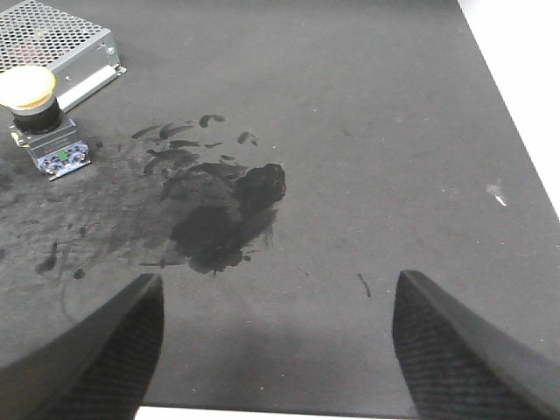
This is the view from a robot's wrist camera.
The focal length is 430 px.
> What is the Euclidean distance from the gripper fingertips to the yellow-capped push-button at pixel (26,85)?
251 millimeters
